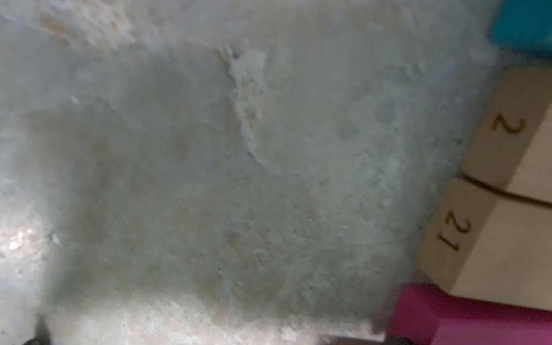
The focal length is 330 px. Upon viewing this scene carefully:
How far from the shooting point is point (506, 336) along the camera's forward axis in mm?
100

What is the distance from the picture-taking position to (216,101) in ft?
0.257

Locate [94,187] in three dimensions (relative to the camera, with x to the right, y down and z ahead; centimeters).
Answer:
(-4.4, 0.3, 7.5)

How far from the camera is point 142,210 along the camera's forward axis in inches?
3.14

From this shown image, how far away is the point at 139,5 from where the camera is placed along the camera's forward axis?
6.8 cm

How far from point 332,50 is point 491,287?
7.0 centimetres

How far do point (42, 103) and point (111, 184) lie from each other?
0.023m

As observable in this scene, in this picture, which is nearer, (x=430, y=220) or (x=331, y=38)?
(x=331, y=38)

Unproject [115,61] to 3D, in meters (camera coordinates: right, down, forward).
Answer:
(-0.035, -0.023, 0.069)

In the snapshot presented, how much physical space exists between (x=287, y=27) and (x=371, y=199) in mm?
48

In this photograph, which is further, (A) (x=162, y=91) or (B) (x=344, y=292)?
(B) (x=344, y=292)

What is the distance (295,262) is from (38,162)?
0.071 m

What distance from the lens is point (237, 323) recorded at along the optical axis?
9.8cm

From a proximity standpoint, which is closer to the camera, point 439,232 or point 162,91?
point 162,91

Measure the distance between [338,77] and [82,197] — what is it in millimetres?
67

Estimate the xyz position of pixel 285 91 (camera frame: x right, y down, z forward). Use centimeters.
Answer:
(0.2, -1.8, 8.2)

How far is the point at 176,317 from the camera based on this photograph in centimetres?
9.1

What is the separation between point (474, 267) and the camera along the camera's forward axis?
0.094 meters

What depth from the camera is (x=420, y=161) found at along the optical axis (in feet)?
0.322

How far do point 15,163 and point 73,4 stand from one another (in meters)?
0.036

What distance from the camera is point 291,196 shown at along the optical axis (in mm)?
91
